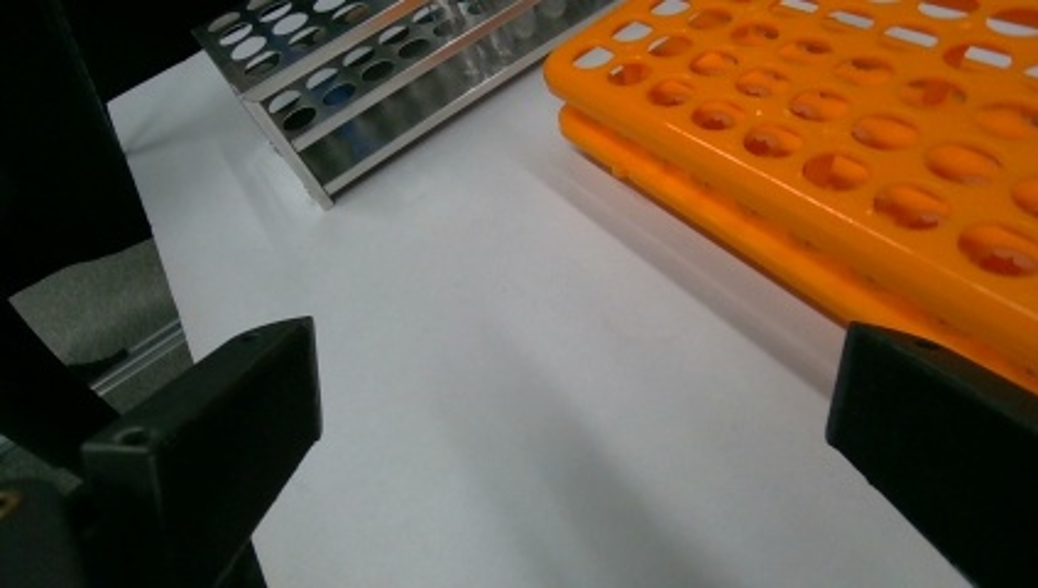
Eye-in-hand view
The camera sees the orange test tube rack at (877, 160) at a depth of 0.156 meters.
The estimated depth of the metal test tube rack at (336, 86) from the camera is 0.276 meters.
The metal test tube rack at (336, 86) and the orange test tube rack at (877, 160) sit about 0.244 meters from each other.
